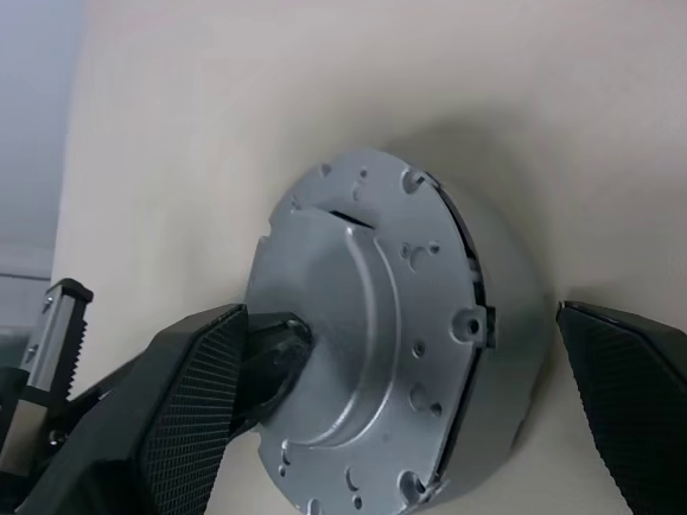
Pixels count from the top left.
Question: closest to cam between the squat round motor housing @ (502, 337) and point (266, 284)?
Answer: The closer one is the squat round motor housing @ (502, 337).

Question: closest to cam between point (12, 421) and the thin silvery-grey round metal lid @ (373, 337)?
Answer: The closer one is the thin silvery-grey round metal lid @ (373, 337).

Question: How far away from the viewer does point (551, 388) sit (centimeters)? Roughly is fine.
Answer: The camera is 10 cm from point (551, 388).

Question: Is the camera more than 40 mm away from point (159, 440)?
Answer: yep

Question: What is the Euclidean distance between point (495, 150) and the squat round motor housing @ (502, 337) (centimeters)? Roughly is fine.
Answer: The distance is about 6 cm.

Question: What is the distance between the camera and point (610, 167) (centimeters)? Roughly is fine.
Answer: That's 11 cm.

